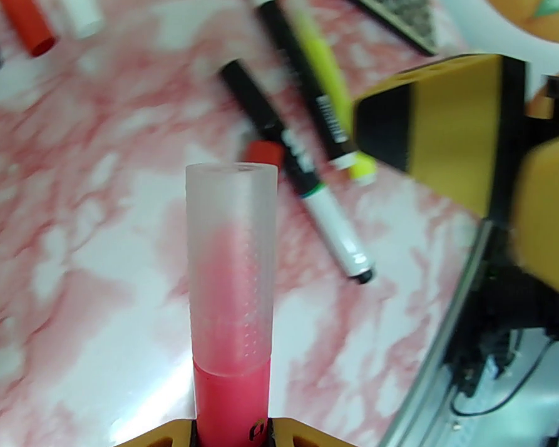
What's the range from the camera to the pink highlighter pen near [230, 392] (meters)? around 0.072m
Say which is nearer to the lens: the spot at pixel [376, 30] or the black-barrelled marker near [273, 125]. the black-barrelled marker near [273, 125]
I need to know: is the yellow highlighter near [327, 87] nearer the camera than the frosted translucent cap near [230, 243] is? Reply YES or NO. NO
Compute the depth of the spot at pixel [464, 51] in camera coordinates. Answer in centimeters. around 47.4cm
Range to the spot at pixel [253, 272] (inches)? around 2.7in
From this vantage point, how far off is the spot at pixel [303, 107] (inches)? around 9.9in
